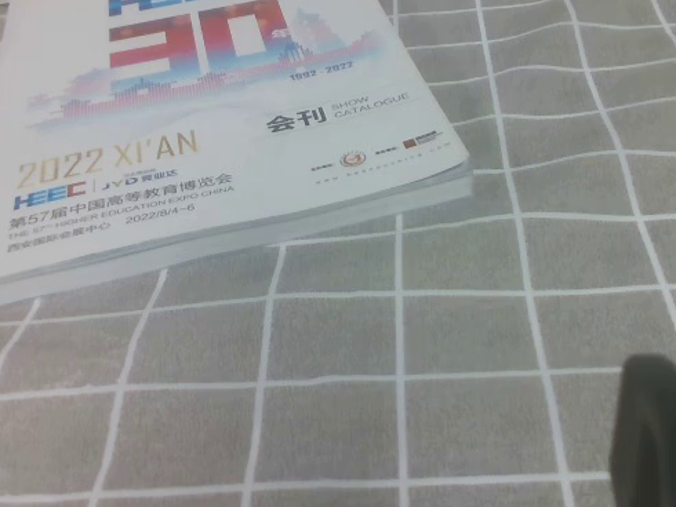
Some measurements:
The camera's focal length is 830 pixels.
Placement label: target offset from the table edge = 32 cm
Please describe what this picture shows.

A thick white printed catalogue for a 2022 higher education expo in Xi'an lies on a grey cloth with a white grid pattern, and part of a dark object is visible at the right edge.

How far is the surface at (345, 415) located from the HEEC catalogue located at (209, 120) in cm? Answer in JSON.

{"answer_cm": 16.9}

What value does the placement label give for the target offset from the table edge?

The label gives a target offset of 32 cm.

i need the depth for the HEEC catalogue located at (209, 120)
[cm] Answer in JSON.

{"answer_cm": 37.4}

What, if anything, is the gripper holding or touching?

The gripper does not appear to be holding anything in this view.

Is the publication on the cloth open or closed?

It is closed.

If I'm looking through this camera, how far away is the surface at (315, 491) in cm? Answer in JSON.

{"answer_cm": 24.3}

At what distance from the camera does the surface at (662, 196) appear in cm? Answer in JSON.

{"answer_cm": 31.9}

